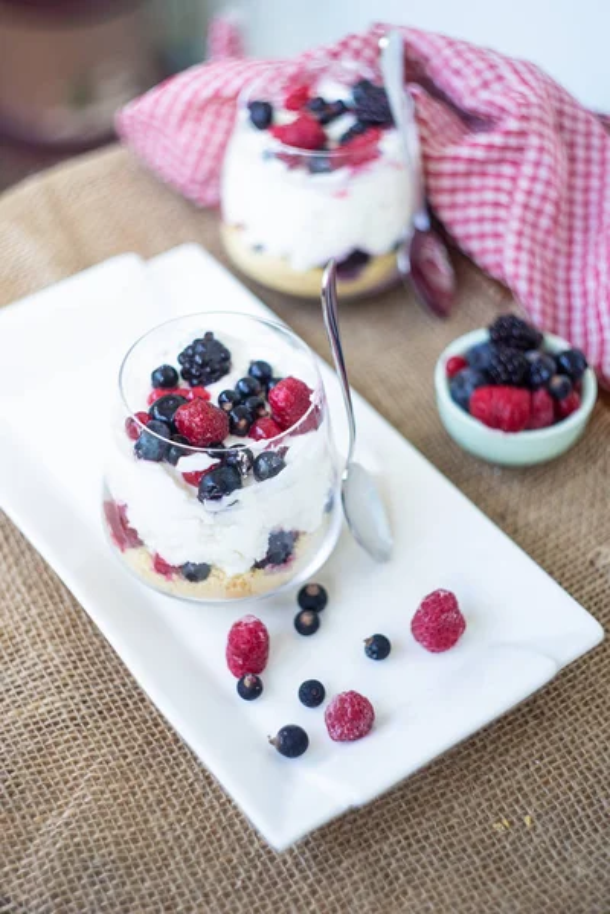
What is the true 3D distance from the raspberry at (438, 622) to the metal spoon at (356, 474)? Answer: about 77 millimeters
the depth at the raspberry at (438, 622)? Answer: about 553 millimeters
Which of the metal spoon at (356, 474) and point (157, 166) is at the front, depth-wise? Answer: the metal spoon at (356, 474)
